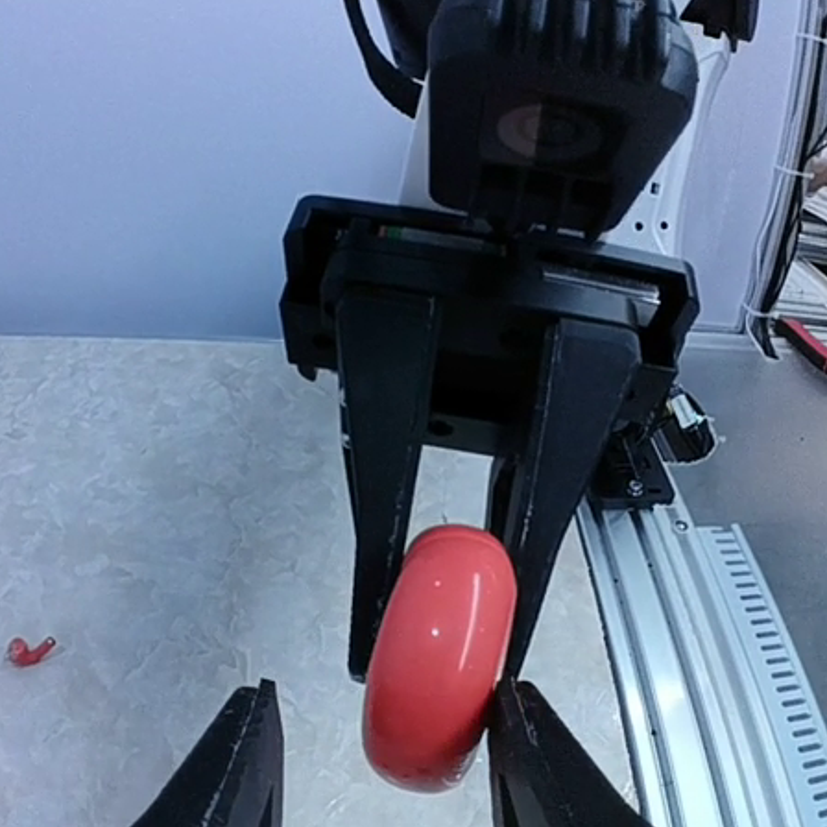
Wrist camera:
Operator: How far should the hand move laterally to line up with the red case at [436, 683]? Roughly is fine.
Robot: 8 millimeters right
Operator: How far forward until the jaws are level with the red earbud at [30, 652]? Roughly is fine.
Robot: 167 millimeters
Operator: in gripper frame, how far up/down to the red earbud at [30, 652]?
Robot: 200 millimeters down
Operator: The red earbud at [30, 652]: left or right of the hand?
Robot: Left
